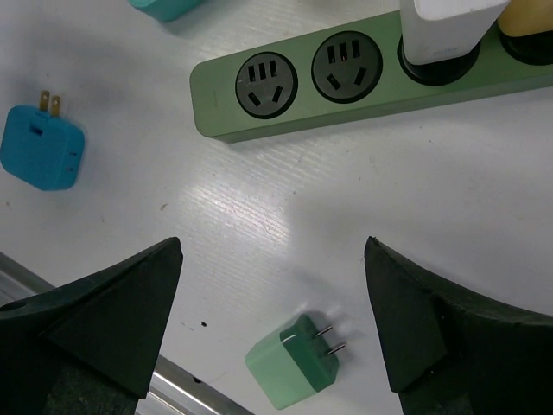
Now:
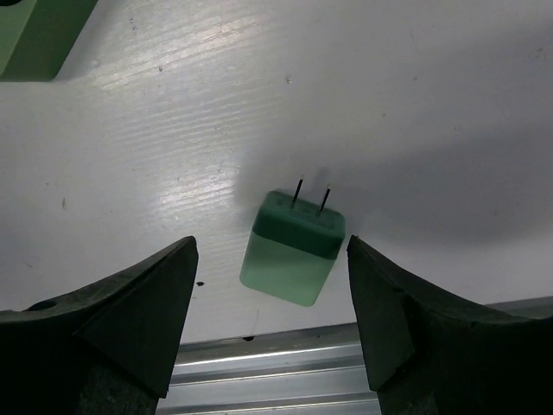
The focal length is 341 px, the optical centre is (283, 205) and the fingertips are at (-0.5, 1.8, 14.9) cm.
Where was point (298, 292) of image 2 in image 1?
[277, 394]
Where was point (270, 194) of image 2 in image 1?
[303, 316]
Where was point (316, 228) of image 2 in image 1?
[319, 364]
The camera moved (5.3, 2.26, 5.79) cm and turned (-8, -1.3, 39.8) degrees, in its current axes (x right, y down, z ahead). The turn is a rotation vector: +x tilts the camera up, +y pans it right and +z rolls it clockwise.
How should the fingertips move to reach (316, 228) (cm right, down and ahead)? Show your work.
Match in image 1: (319, 364)
Lens distortion: small
With the camera's turn undone = (319, 364) rotated by (8, 1.3, -39.8) degrees = (399, 255)
Shift in x = 399 - 316 = 83 px
Pixels from centre = 399 - 283 = 116 px
Depth = (focal length × move right - pixels from centre × move ahead) / shift = (341 × 5.3 - 116 × 5.79) / 83 = (1807.3 - 671.64) / 83 = 1135.66 / 83 = 13.7 cm
Right of the camera = (x - centre x) × depth / focal length = (316 - 283) × 13.7 / 341 = 1.3 cm
Down from the camera = (y - centre y) × depth / focal length = (228 - 205) × 13.7 / 341 = 0.9 cm
Offset = (right, down, depth) - fingertips = (1.3, 0.9, 13.7) - (-0.5, 1.8, 14.9) = (1.8, -0.9, -1.2) cm
Between the fingers? maybe
